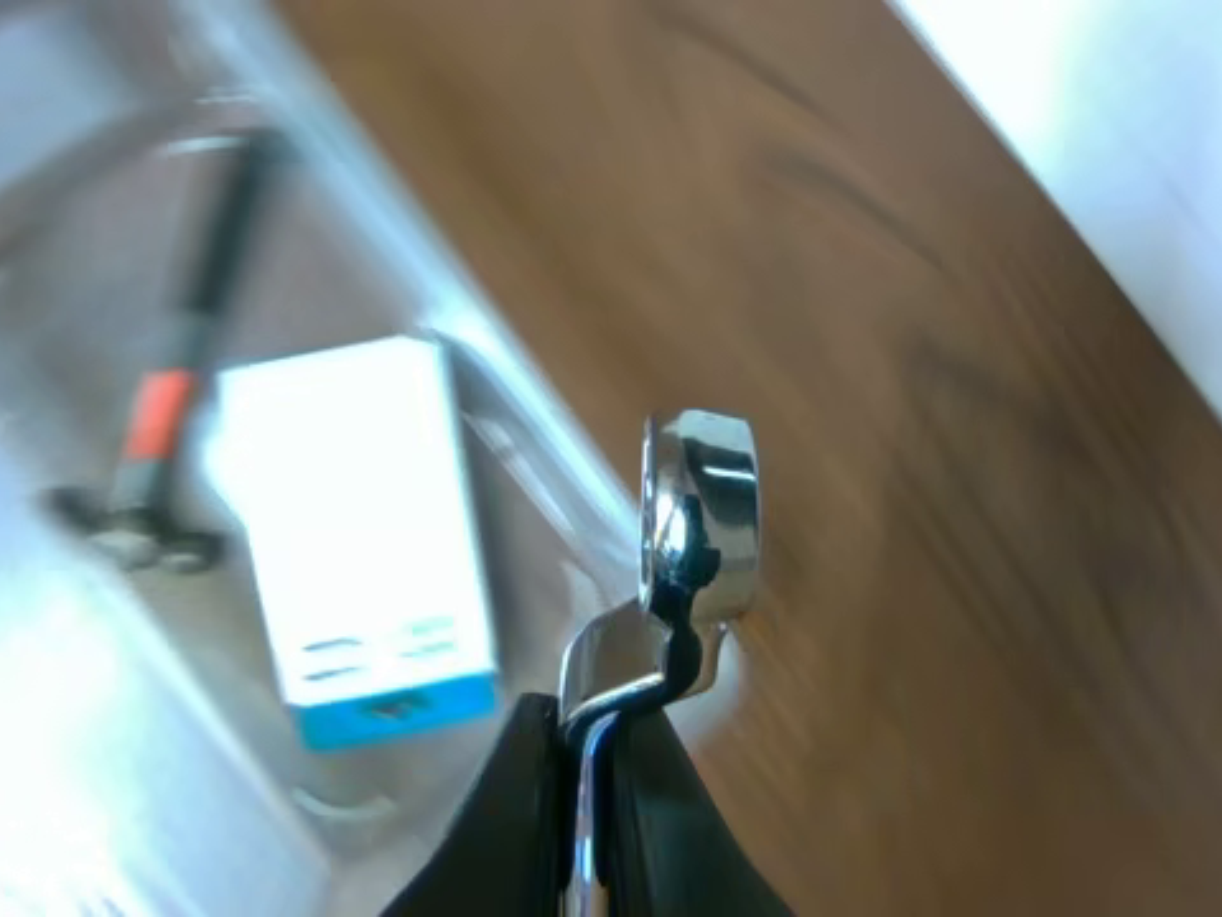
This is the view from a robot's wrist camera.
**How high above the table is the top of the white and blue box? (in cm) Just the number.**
3.1

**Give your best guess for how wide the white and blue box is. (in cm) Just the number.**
8.5

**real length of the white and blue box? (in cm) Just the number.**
15.3

